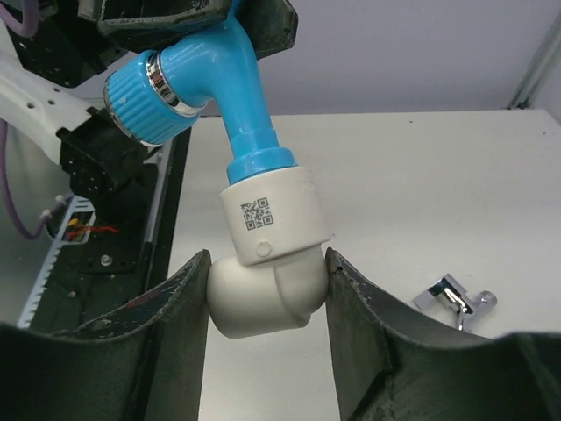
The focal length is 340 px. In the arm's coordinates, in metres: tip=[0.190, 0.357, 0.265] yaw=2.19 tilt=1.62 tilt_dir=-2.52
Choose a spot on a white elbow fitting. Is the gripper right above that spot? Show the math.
White elbow fitting: pixel (266, 289)
Where the gripper would land: (271, 259)
Offset right in the picture ≈ -0.003 m
Offset up in the picture ≈ -0.026 m
Picture right, in the arm's axes = (cos(yaw), sin(yaw)) = (cos(2.19), sin(2.19)) = (-0.580, 0.814)
Picture up, in the arm's axes = (-sin(yaw), cos(yaw)) = (-0.814, -0.580)
Move = offset right × picture right + offset up × picture up = -0.003 × (-0.580, 0.814) + (-0.026) × (-0.814, -0.580) = (0.023, 0.013) m
Goal = tip + move = (0.190, 0.357) + (0.023, 0.013) = (0.213, 0.370) m
Distance to move = √(0.023² + 0.013²) = 0.026 m
Lined up (within 0.02 m)? 0.026 ≥ 0.02, so no
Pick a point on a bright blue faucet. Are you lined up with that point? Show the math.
Bright blue faucet: pixel (156, 96)
Where the gripper would land: (271, 259)
Offset right in the picture ≈ -0.052 m
Offset up in the picture ≈ 0.051 m
Picture right, in the arm's axes = (cos(yaw), sin(yaw)) = (cos(2.19), sin(2.19)) = (-0.580, 0.814)
Picture up, in the arm's axes = (-sin(yaw), cos(yaw)) = (-0.814, -0.580)
Move = offset right × picture right + offset up × picture up = -0.052 × (-0.580, 0.814) + 0.051 × (-0.814, -0.580) = (-0.011, -0.072) m
Goal = tip + move = (0.190, 0.357) + (-0.011, -0.072) = (0.179, 0.285) m
Distance to move = √((-0.011)² + (-0.072)²) = 0.073 m
Lined up (within 0.02 m)? 0.073 ≥ 0.02, so no
